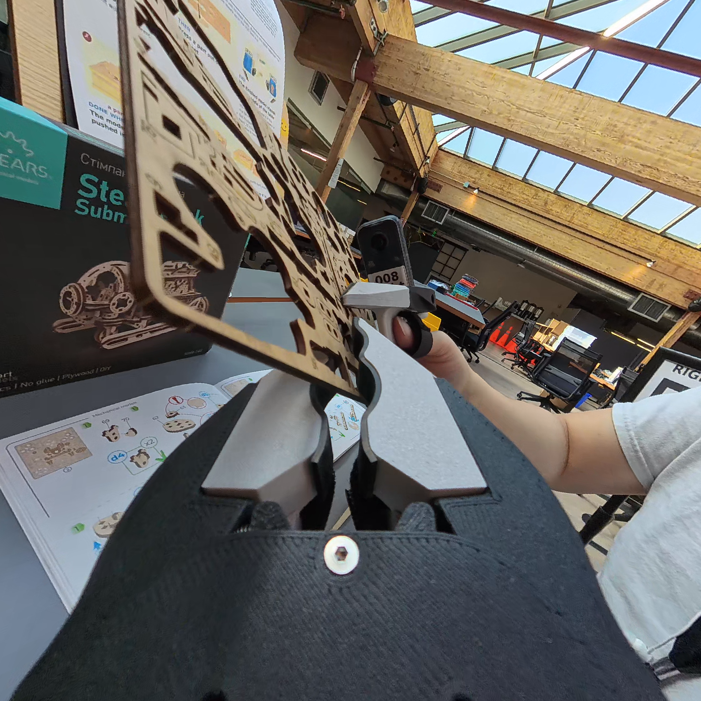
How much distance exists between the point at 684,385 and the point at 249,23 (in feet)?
3.653

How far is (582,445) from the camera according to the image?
0.370 m

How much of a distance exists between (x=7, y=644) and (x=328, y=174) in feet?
17.220

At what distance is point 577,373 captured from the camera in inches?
147.82

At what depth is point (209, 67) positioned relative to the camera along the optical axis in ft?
1.184

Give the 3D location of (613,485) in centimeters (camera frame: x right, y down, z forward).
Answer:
(31.6, 16.2, 35.3)

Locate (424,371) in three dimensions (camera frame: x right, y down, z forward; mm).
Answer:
(25, 7, 99)

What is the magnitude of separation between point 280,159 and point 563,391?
173.14 inches

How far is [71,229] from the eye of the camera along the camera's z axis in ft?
0.576

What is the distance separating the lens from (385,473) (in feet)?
0.228

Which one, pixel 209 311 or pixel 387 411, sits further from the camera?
pixel 209 311

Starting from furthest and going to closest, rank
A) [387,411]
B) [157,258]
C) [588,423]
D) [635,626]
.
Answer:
[588,423]
[635,626]
[387,411]
[157,258]

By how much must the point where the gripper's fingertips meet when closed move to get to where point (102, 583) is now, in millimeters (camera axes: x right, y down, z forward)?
(-42, 54, -102)

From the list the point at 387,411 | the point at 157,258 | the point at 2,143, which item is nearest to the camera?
the point at 157,258

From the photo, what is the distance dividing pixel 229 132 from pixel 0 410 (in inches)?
16.05

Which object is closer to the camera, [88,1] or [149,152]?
[149,152]

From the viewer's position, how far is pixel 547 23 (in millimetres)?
3382

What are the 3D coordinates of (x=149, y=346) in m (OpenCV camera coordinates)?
(-0.185, -0.004, 0.270)

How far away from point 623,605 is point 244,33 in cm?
77.3

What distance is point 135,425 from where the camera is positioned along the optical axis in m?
0.213

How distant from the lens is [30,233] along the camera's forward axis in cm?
16.1

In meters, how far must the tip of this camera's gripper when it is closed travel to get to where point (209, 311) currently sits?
0.216

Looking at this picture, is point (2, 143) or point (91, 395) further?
point (91, 395)

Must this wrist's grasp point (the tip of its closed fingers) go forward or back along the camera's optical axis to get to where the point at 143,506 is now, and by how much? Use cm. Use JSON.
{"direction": "back", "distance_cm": 9.1}

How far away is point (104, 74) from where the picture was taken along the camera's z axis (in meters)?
0.276

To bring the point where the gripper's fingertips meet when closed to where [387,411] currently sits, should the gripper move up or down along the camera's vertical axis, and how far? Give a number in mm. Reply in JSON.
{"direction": "down", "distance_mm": 32}

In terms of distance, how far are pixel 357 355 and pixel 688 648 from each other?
1.075ft
